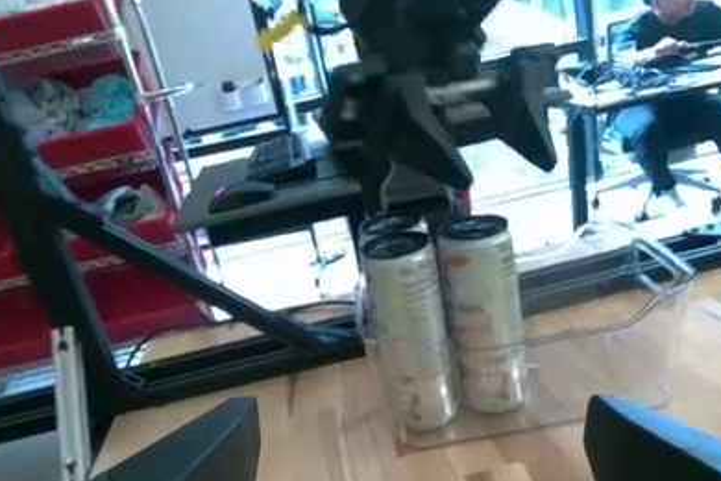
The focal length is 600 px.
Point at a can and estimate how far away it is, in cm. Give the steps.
Position in the image: (483, 304)
Edge pixels: (473, 218), (494, 411)
Size in the image = √((494 - 473)² + (411 - 218)²) = 194 px
Actual size ≈ 15.3 cm
Depth = focal length · actual size / size in the image = 600 · 15.3 / 194 = 47.3 cm
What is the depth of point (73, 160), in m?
2.153
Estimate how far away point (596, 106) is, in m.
2.248
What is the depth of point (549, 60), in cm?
41.3
